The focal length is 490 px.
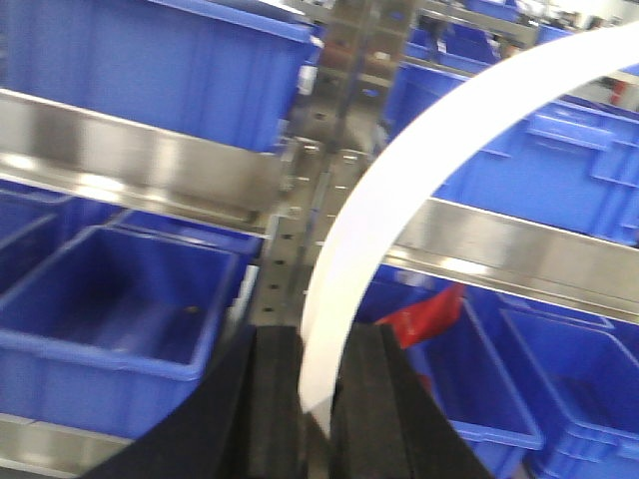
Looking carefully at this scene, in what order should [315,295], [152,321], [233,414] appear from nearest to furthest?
[233,414], [315,295], [152,321]

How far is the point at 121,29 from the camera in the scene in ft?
1.763

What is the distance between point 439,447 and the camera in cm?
7.4

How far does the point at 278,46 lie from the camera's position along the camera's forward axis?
22.30 inches

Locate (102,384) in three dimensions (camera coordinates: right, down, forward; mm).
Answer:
(-331, 269, 804)

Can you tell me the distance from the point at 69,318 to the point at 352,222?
123.9cm

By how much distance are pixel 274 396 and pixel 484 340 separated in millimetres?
1197

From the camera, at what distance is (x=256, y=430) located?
0.083m

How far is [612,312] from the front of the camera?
684 millimetres

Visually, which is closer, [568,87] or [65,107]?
[568,87]

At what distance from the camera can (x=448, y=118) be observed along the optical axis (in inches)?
3.47

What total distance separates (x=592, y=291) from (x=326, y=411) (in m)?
0.703

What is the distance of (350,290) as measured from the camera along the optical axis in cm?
9.4

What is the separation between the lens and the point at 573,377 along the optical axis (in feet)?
4.635

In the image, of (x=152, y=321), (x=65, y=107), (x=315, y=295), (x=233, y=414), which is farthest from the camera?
(x=152, y=321)

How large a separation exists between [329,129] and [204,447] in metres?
0.700

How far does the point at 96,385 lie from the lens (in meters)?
0.801

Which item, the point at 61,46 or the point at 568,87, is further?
the point at 61,46

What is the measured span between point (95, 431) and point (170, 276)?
491 mm

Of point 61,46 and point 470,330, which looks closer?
point 61,46

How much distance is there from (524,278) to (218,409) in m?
0.646

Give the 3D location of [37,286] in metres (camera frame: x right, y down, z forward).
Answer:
(-0.562, 0.143, 1.037)

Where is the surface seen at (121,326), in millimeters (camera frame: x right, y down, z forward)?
(-454, 265, 1211)
